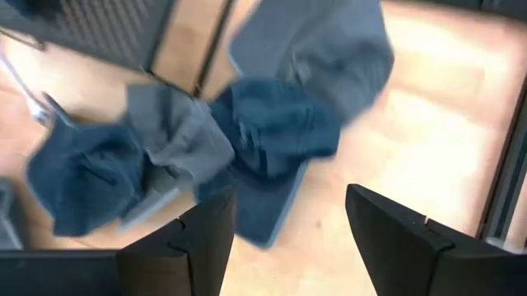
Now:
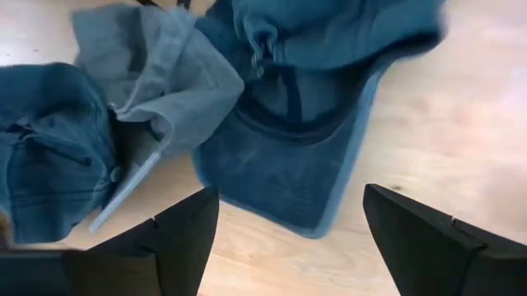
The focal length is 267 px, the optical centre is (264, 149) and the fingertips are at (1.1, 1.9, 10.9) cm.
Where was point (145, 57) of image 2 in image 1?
[172, 123]
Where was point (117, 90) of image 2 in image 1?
[150, 140]
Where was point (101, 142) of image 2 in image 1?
[135, 174]
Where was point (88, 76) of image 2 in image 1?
[133, 129]
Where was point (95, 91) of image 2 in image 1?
[135, 139]
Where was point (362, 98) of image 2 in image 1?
[298, 172]
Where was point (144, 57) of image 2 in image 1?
[170, 122]
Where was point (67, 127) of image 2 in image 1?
[113, 161]
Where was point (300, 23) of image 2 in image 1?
[270, 127]
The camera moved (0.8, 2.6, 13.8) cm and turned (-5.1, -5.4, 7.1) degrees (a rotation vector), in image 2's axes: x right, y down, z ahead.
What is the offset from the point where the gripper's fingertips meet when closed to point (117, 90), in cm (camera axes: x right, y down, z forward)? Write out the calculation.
Same point in image 1: (150, 140)
Lens distortion: small
Corrected for the turn = (150, 140) rotated by (5.1, 5.4, -7.1) degrees = (177, 129)
Parallax in x = 177 − 117 = 60 px
Pixels from centre = 177 − 264 = -87 px
Depth = (focal length × move right − pixels from centre × move ahead) / parallax = (267 × 0.8 − (-87) × 13.8) / 60 = (213.6 − (-1200.6)) / 60 = 1414.2 / 60 = 23.6 cm
Right of the camera ≈ -13.2 cm
Down from the camera ≈ -5.3 cm
Offset = (right, down, depth) − fingertips = (-13.2, -5.3, 23.6) − (1.1, 1.9, 10.9) = (-14.3, -7.2, 12.7) cm
If I closed now, would that point be between the fingertips? no
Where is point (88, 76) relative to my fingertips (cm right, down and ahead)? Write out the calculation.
Same point in image 1: (133, 129)
Lens distortion: small
Corrected for the turn = (133, 129) rotated by (5.1, 5.4, -7.1) degrees = (159, 121)
Parallax in x = 159 − 88 = 71 px
Pixels from centre = 159 − 264 = -105 px
Depth = (focal length × move right − pixels from centre × move ahead) / parallax = (267 × 0.8 − (-105) × 13.8) / 71 = (213.6 − (-1449)) / 71 = 1662.6 / 71 = 23.4 cm
Right of the camera ≈ -15.7 cm
Down from the camera ≈ -6.6 cm
Offset = (right, down, depth) − fingertips = (-15.7, -6.6, 23.4) − (1.1, 1.9, 10.9) = (-16.8, -8.5, 12.5) cm
If I closed now, would that point be between the fingertips? no
